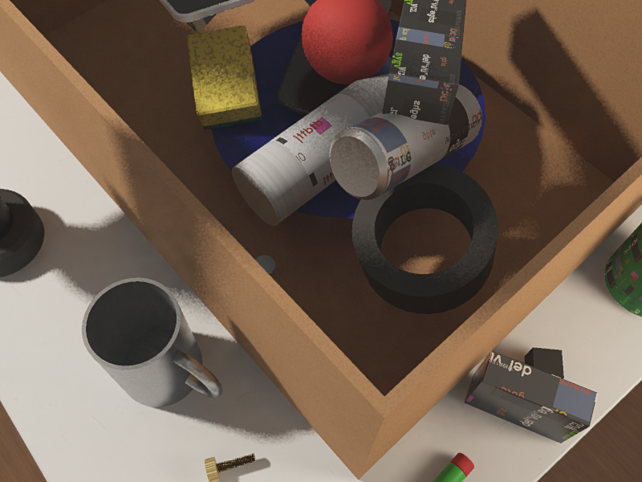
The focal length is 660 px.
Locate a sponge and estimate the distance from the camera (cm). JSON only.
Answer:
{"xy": [224, 77], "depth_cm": 61.2}

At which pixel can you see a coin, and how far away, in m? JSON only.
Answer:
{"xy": [266, 263], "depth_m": 0.619}

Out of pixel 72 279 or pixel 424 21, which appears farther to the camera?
pixel 72 279

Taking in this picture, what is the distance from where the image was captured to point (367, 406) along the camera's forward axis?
1.153ft

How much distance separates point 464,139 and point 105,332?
0.323 metres

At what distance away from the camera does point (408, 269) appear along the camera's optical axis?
62.0 centimetres

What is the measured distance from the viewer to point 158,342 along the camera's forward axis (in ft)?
1.912

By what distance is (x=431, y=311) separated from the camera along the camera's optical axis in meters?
0.521

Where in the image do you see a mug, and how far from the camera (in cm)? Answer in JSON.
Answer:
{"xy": [140, 334], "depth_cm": 58.2}

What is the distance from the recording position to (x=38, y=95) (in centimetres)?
60.8

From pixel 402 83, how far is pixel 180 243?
20.3 cm

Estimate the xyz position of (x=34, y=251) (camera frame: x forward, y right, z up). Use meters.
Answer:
(0.617, -0.269, -0.009)

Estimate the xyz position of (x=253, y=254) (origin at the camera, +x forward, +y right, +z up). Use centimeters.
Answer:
(62.6, -6.5, -1.3)

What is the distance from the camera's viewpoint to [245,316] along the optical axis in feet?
1.557

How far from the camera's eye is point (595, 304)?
60.9cm

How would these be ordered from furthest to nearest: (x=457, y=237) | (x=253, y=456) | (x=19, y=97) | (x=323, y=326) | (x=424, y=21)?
(x=19, y=97)
(x=457, y=237)
(x=323, y=326)
(x=253, y=456)
(x=424, y=21)

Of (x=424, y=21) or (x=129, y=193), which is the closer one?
(x=424, y=21)

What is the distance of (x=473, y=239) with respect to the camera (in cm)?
49.4

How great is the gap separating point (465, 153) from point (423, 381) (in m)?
0.308

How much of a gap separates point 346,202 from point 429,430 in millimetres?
207
